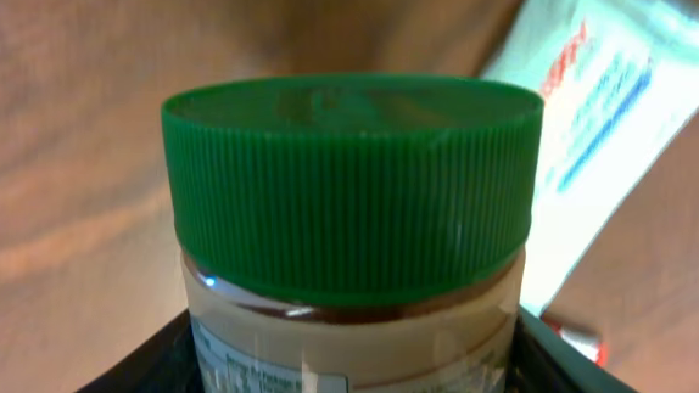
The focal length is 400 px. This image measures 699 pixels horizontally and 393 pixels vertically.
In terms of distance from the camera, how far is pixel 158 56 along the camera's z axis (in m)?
0.151

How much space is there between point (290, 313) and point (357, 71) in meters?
0.119

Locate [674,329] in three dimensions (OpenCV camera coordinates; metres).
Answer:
(0.177, 0.072, 0.216)

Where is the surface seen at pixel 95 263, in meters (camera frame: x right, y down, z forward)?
(-0.121, 0.032, 0.186)

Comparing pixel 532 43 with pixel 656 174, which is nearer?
pixel 532 43

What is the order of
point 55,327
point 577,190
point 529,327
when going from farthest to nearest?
point 55,327, point 577,190, point 529,327

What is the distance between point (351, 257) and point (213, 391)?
41mm

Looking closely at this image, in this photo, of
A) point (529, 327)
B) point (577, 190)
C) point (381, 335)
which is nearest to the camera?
point (381, 335)

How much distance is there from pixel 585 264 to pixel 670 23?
0.111 meters

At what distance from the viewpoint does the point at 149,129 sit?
0.162m

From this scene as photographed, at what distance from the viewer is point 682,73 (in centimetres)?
15.5

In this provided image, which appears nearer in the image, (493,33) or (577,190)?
(493,33)

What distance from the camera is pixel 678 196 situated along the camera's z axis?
0.183 m

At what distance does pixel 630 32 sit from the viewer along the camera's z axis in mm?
147

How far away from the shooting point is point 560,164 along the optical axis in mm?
166

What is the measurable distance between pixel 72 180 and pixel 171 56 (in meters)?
0.072

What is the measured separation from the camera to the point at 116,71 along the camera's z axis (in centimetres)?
15.2

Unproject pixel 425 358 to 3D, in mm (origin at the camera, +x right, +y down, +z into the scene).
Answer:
(12, 25, 61)

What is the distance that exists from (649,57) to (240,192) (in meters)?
0.171

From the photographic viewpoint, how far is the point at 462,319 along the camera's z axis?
6.2cm

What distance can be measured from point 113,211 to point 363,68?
0.127 meters

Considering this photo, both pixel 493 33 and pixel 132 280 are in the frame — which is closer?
pixel 493 33

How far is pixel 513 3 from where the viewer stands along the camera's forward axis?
0.148 metres
